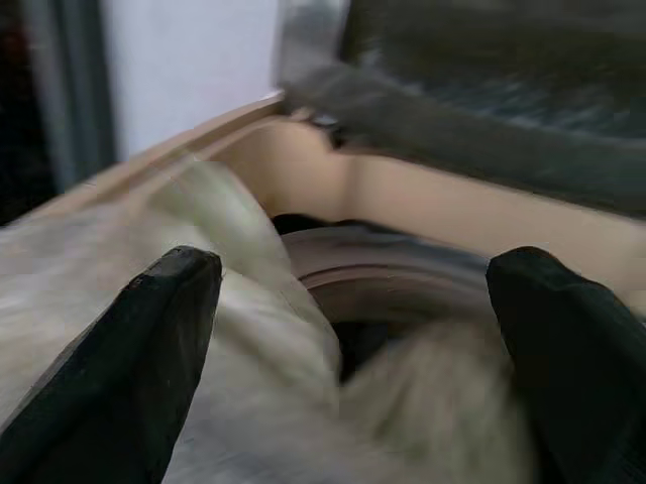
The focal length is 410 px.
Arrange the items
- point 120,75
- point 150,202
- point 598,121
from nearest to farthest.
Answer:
point 150,202 → point 598,121 → point 120,75

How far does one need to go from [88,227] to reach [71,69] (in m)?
0.54

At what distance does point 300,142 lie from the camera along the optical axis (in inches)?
14.17

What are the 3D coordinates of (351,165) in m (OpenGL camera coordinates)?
(0.027, 0.064, -0.368)

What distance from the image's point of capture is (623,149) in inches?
12.14

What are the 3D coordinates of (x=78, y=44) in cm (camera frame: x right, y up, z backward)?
(-33.6, 26.6, -56.6)

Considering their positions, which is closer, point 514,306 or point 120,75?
point 514,306

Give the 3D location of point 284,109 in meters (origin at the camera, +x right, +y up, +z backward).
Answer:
(-0.034, 0.118, -0.379)

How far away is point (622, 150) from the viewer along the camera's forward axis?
0.31 meters

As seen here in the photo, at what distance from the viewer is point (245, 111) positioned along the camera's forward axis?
13.41 inches

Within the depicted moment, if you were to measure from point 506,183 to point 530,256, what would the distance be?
27.6 centimetres

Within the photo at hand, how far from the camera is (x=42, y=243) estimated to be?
0.465 feet

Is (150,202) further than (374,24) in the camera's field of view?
No

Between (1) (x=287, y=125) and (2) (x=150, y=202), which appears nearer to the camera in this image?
(2) (x=150, y=202)

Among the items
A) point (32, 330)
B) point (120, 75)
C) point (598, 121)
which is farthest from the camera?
point (120, 75)

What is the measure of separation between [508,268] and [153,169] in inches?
7.91

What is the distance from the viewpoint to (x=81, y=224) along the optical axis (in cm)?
15.9

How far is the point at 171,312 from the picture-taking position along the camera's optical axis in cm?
7.0

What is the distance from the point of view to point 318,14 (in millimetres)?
326

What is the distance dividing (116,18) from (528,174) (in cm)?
57.2

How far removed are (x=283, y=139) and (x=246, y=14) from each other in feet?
0.83

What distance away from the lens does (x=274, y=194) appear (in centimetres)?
37.1
